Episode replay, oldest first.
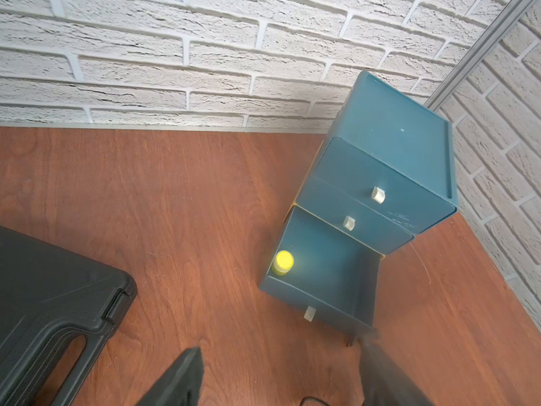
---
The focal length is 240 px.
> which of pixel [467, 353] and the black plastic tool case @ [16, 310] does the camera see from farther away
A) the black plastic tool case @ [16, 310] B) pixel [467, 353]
B) pixel [467, 353]
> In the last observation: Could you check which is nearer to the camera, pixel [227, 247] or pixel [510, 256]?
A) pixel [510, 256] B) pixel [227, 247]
B) pixel [227, 247]
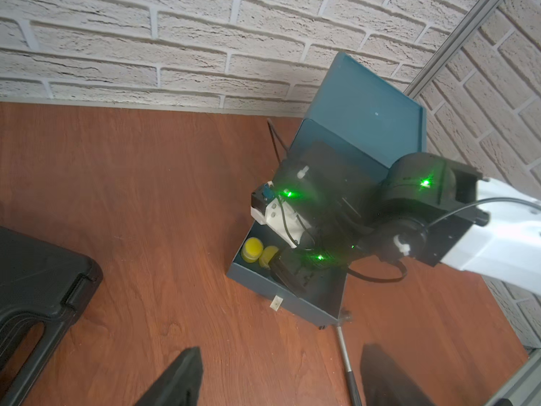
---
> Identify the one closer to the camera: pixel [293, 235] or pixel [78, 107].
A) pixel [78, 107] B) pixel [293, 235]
B) pixel [293, 235]
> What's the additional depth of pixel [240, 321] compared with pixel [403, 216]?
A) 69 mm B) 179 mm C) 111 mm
B) 179 mm
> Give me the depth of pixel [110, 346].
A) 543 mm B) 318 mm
B) 318 mm
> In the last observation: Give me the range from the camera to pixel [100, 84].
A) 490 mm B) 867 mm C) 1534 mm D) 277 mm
A) 490 mm
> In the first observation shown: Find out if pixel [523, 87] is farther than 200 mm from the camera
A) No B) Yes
B) Yes
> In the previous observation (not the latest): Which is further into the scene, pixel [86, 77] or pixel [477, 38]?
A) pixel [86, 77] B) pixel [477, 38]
B) pixel [477, 38]
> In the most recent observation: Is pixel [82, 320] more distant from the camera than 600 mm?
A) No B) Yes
A) No
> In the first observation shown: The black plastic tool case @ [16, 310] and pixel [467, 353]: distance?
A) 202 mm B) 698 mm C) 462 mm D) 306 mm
B) 698 mm
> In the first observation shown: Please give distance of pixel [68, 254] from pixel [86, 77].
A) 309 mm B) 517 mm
A) 309 mm
